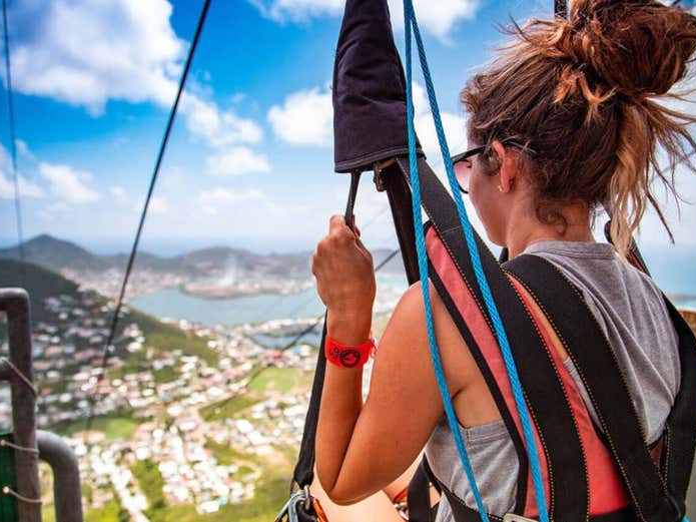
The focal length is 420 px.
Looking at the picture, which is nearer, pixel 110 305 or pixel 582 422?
pixel 582 422

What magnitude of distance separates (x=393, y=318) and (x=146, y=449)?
13.8 m

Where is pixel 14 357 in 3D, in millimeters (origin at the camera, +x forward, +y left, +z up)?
(1100, 876, -253)

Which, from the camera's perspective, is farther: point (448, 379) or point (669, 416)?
point (669, 416)

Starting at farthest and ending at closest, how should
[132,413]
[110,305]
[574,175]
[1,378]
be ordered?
[110,305], [132,413], [1,378], [574,175]

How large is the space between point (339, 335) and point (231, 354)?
14.2 meters

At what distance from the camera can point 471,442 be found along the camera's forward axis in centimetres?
48

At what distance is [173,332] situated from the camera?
1599 centimetres

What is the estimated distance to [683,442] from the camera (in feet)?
1.81

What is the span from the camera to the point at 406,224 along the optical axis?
59 cm

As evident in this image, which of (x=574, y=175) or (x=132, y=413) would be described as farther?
(x=132, y=413)

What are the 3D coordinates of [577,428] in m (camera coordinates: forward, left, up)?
(0.45, -0.24, -0.18)

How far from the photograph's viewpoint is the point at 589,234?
0.59 meters

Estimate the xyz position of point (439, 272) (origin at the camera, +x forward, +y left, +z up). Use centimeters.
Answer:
(47, -10, -1)

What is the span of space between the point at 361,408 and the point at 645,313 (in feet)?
1.33

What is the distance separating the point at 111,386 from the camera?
47.0ft

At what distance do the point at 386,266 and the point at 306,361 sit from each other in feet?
22.6

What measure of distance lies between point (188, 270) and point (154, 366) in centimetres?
376

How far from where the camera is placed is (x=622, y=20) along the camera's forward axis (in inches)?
20.5

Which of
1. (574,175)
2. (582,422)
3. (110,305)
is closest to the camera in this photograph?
(582,422)

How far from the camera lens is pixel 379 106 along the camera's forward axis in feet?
1.78

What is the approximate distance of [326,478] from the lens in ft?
1.83

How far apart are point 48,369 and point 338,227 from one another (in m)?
18.9
